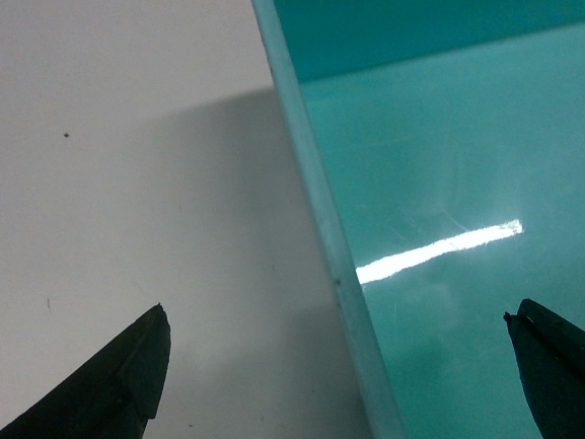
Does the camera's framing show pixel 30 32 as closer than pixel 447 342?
No

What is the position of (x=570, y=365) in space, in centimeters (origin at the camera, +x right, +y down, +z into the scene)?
(5.5, 2.9, 7.8)

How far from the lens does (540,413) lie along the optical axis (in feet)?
0.290

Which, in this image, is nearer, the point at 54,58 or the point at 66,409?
the point at 66,409

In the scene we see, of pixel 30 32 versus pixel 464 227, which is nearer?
pixel 464 227

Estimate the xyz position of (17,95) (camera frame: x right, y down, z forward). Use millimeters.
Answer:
(-135, -61, 207)

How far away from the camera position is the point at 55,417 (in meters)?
0.065

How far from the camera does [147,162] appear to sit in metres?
0.192

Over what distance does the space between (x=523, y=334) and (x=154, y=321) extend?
0.084 m

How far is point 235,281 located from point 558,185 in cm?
14.2

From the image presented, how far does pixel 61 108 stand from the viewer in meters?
0.201

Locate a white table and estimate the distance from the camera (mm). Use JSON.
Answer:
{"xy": [115, 159], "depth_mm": 190}

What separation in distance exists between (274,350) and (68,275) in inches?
3.48

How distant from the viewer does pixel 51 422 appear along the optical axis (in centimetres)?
6.4

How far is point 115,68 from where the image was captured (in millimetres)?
212

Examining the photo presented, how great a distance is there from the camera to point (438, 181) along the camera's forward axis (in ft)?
0.575

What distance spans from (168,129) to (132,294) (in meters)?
0.082

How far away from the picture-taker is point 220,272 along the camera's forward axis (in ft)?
0.562
